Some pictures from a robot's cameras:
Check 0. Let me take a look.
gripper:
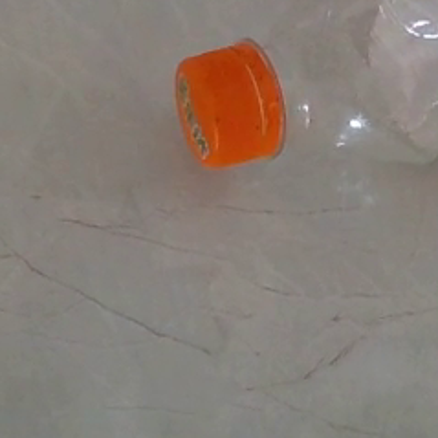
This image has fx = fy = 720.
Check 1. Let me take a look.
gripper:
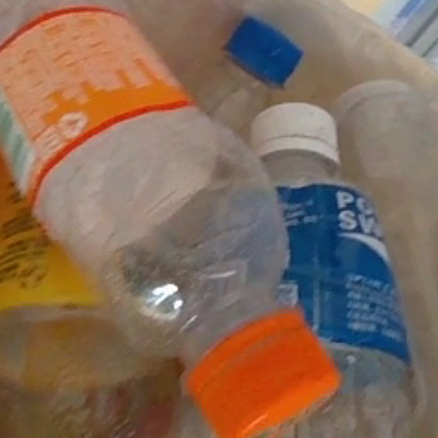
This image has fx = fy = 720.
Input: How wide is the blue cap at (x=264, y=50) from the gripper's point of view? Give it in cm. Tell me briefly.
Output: About 2 centimeters across.
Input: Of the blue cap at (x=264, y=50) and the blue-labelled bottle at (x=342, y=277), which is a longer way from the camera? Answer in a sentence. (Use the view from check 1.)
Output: I think the blue cap.
